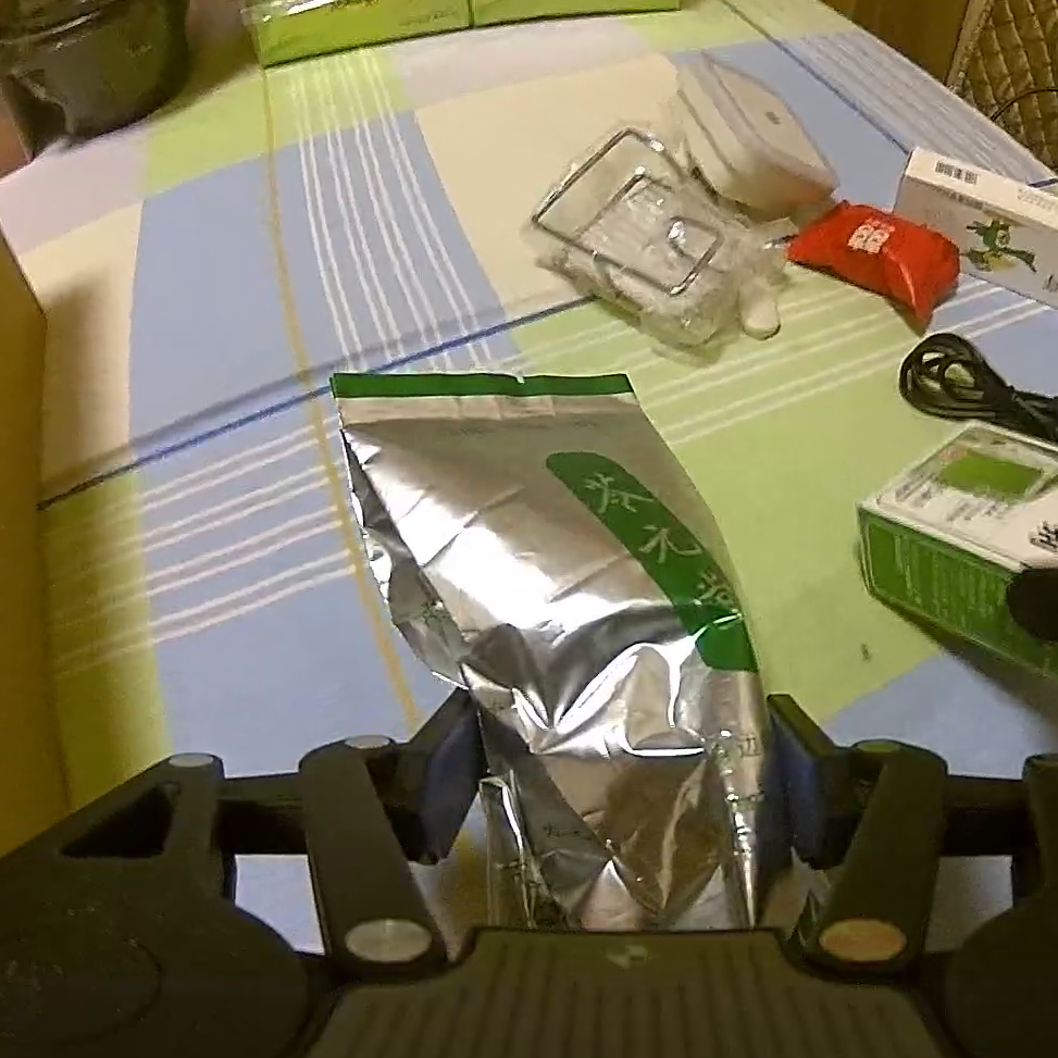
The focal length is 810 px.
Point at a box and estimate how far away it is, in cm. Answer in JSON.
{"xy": [1025, 239], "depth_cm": 28.9}
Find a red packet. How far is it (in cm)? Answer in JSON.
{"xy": [887, 254], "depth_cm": 28.5}
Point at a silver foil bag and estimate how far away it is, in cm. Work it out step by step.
Location: (548, 559)
Opposite edges: (447, 680), (734, 595)
Size in the image = √((734 - 447)² + (680 - 595)²) = 299 px
Actual size ≈ 5.4 cm
Distance from the camera = focal length · actual size / size in the image = 810 · 5.4 / 299 = 14.6 cm
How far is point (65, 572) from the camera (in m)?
0.223
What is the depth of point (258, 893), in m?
0.174
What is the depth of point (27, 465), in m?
0.232
